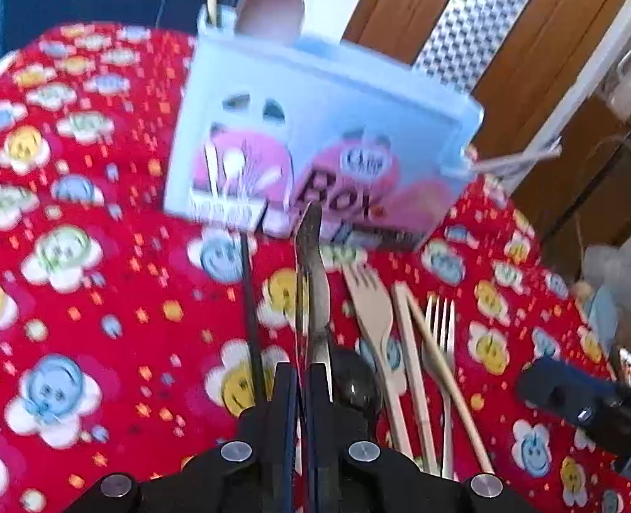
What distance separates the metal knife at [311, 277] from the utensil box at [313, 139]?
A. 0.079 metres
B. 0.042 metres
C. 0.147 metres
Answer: A
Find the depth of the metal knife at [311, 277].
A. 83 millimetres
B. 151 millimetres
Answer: B
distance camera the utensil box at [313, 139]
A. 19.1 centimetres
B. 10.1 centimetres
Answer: A
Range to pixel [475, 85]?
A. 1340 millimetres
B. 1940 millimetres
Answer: A
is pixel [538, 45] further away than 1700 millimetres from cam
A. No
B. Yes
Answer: A
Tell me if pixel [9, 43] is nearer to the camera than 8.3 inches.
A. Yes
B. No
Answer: B
